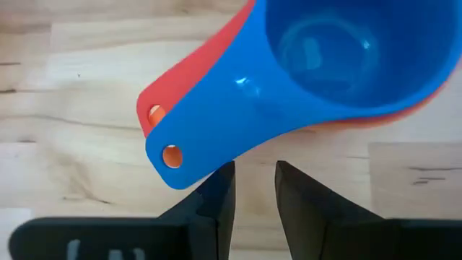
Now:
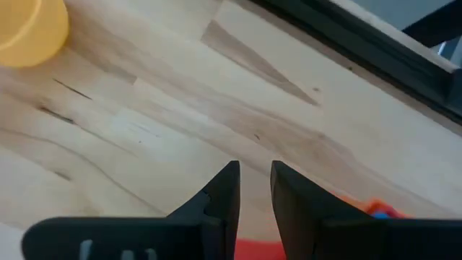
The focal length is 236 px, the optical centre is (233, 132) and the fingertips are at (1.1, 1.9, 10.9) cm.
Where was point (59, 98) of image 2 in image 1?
out of view
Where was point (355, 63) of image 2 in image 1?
out of view
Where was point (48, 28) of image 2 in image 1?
out of view
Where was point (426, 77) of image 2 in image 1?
out of view
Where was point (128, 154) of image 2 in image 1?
[73, 91]
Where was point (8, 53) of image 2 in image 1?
out of view
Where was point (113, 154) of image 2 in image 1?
[61, 98]
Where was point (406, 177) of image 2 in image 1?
out of view
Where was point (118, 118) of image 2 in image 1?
[49, 66]
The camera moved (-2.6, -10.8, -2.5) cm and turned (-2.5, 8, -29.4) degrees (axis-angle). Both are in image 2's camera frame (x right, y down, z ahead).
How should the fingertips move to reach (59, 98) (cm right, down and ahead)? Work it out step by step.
In image 1: out of view, so can't triangulate
Depth by eye ≈ 16.8 cm
Right of the camera ≈ -12.6 cm
Down from the camera ≈ -2.4 cm
From the fingertips = (right, down, depth) - fingertips = (-12.6, -2.4, 16.8) - (1.1, 1.9, 10.9) = (-13.7, -4.3, 5.9) cm
Would the fingertips close on that exact spot? no
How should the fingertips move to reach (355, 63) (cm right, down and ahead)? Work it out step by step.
In image 1: out of view, so can't triangulate
Depth by eye ≈ 19.5 cm
Right of the camera = (x - centre x) * depth / focal length = (355 - 233) * 19.5 / 236 = 10.1 cm
Down from the camera = (y - centre y) * depth / focal length = (63 - 132) * 19.5 / 236 = -5.7 cm
From the fingertips = (right, down, depth) - fingertips = (10.1, -5.7, 19.5) - (1.1, 1.9, 10.9) = (9.0, -7.6, 8.6) cm
Would the fingertips close on that exact spot? no
